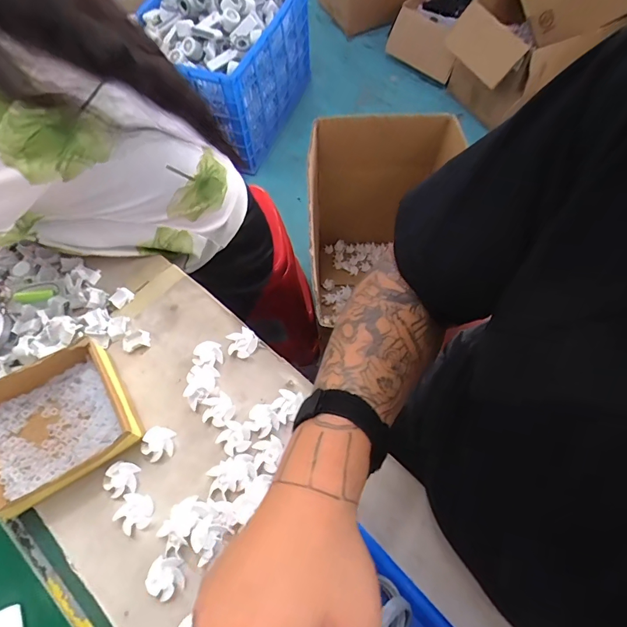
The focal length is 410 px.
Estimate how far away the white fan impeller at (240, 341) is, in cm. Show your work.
Edge pixels: (226, 339), (259, 339)
True span ~ 4.3 cm
Apparent span = 259 - 226 = 33 px
Distance from the camera = focal length * true span / apparent span = 410 * 4.3 / 33 = 53.4 cm
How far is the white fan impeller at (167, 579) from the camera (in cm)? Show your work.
Edge pixels: (163, 555), (163, 602)
True span ~ 4.9 cm
Apparent span = 602 - 555 = 47 px
Distance from the camera = focal length * true span / apparent span = 410 * 4.9 / 47 = 42.7 cm
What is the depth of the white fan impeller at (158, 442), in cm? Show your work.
Edge pixels: (157, 425), (157, 462)
True span ~ 4.3 cm
Apparent span = 462 - 425 = 37 px
Distance from the camera = focal length * true span / apparent span = 410 * 4.3 / 37 = 47.6 cm
